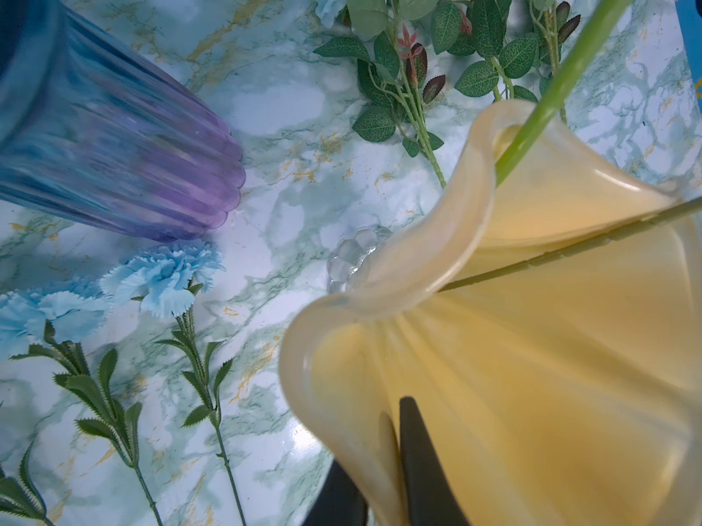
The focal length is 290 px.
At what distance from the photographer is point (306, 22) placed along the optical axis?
26.6 centimetres

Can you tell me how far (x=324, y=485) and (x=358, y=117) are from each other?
0.922 ft

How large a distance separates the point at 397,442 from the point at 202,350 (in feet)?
0.811

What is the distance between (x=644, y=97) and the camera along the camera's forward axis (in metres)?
0.352

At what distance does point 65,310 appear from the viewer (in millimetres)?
215

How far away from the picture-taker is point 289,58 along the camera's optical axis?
10.47 inches

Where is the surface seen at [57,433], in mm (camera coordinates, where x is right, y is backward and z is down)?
(-227, -261, 124)

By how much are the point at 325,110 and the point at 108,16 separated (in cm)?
17.5

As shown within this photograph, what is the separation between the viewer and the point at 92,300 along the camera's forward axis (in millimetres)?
222

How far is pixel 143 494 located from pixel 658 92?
72.7 cm

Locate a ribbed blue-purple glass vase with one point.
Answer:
(117, 151)

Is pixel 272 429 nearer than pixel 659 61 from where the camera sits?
Yes

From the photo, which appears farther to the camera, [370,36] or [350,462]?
[370,36]

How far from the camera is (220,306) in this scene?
0.274 meters

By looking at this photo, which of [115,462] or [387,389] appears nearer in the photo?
[387,389]

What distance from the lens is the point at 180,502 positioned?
283 mm

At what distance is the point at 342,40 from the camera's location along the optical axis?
0.250 meters

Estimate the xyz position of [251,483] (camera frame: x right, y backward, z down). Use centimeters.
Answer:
(-9.0, -29.3, 19.1)
